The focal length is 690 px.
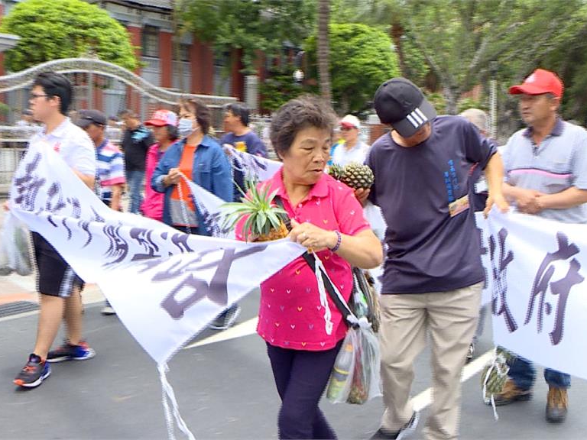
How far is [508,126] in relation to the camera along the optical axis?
28973 millimetres

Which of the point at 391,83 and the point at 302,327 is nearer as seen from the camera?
the point at 302,327

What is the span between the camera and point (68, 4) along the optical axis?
1946 cm

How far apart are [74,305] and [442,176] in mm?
2916

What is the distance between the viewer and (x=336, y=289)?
279 centimetres

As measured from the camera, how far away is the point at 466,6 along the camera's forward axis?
21301 millimetres

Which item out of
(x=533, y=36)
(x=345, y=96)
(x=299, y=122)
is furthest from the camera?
(x=345, y=96)

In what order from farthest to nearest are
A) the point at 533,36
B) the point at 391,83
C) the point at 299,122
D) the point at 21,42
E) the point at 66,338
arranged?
the point at 533,36 > the point at 21,42 > the point at 66,338 > the point at 391,83 > the point at 299,122

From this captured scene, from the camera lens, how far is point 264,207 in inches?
106

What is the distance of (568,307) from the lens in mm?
3593

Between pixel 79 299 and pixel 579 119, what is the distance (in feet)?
120

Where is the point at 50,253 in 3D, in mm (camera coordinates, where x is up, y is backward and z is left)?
(-214, -4495, 1568)

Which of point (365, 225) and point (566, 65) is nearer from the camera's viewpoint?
point (365, 225)

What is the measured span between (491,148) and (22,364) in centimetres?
356

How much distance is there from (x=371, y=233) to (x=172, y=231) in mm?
1367

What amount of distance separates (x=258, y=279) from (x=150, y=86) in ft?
54.3

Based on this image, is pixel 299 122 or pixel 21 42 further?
pixel 21 42

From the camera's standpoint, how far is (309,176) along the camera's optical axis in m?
2.74

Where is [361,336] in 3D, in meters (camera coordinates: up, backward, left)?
(-0.49, -2.88, -0.29)

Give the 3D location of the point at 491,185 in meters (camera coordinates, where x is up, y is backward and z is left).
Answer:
(0.18, -3.55, -1.03)

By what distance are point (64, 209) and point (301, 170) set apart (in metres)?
2.29

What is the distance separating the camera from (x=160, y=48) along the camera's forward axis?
26.8 metres

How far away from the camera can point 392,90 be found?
10.4 feet
